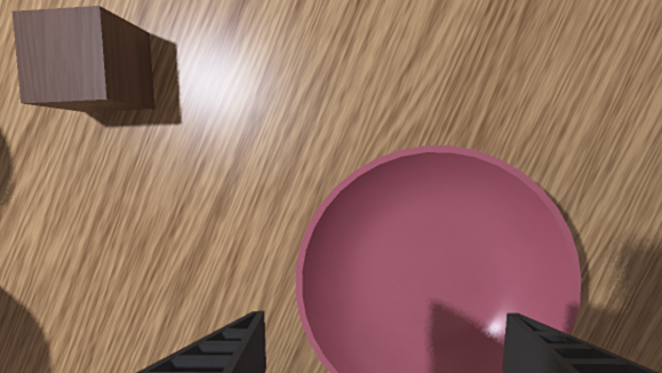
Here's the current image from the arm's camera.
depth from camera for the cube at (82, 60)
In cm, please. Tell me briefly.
Maybe 17.2 cm.

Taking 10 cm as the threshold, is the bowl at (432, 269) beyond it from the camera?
Yes.

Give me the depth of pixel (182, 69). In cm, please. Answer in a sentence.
Pixel (182, 69) sits about 20.8 cm away.

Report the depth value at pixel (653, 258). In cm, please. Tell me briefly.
Roughly 19.4 cm from the viewpoint.

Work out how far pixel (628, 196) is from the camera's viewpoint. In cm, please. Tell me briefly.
19.2 cm, roughly.

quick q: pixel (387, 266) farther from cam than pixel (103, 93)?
Yes.

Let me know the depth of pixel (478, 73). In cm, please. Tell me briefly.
Roughly 19.4 cm.

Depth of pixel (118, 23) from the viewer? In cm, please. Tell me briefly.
Somewhere near 18.2 cm.

